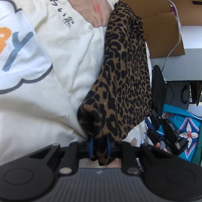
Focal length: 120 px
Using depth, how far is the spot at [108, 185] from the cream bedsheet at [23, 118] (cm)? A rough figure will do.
Straight line: 9 centimetres.

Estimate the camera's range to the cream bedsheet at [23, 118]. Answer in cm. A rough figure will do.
The cream bedsheet at [23, 118] sits about 9 centimetres away.

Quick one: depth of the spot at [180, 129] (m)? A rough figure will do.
That's 0.53 metres.

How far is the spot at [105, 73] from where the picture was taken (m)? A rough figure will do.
0.19 metres from the camera.

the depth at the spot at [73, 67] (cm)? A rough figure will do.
It's about 16 centimetres away.

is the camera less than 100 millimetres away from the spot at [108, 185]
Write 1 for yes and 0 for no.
1

